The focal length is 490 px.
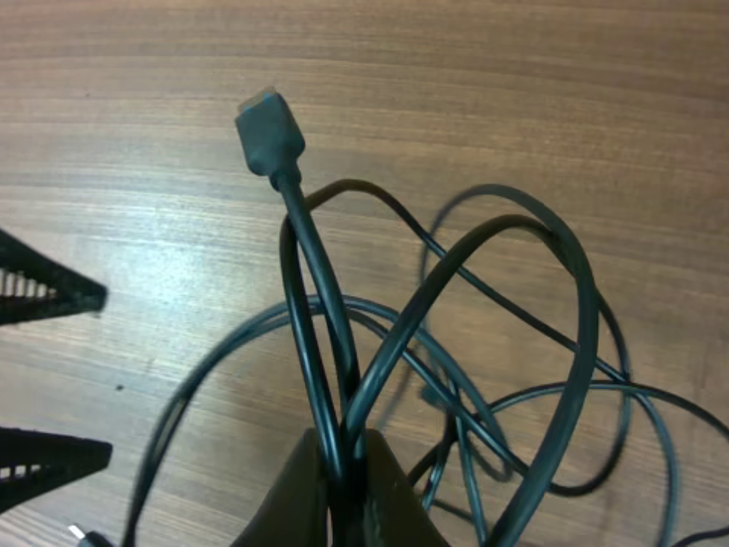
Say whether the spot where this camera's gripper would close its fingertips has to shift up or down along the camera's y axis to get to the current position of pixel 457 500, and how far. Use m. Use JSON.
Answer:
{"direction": "down", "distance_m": 0.113}

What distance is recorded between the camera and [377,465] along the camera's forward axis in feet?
0.25

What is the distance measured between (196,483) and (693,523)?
0.32 metres

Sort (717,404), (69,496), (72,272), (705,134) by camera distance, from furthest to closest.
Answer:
(69,496) → (705,134) → (717,404) → (72,272)

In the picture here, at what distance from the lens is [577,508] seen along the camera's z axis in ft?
1.01

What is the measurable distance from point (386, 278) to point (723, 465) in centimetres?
23.6

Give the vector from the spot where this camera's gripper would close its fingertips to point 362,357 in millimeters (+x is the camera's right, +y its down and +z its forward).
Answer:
(2, 24, 250)

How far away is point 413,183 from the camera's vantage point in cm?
37.9

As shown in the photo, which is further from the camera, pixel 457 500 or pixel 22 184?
pixel 22 184

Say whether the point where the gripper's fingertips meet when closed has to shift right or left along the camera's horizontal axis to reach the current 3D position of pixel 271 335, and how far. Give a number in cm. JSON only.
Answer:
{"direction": "left", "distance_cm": 6.7}

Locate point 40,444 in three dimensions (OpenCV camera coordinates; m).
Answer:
(-0.118, 0.062, 0.173)

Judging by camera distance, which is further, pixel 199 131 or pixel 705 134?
pixel 199 131

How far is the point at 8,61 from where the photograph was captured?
0.49 meters

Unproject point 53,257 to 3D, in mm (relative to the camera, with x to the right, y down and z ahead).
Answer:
(-277, -14, 425)

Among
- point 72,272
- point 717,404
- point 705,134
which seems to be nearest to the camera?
point 72,272

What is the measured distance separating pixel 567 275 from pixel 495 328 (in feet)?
0.20

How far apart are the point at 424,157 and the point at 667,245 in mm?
178

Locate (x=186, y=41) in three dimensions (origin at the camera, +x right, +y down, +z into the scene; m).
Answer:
(-0.168, -0.219, 0.455)

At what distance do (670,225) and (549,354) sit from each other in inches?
4.73

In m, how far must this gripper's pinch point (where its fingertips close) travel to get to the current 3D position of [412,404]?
0.26

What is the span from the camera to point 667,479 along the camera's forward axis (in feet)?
1.00

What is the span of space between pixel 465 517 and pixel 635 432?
0.12 m

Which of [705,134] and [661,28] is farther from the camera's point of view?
[661,28]

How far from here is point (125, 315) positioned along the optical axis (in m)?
0.40

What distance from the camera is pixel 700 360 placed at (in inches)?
12.44

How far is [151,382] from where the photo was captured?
0.38 m

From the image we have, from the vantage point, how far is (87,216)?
42.9cm
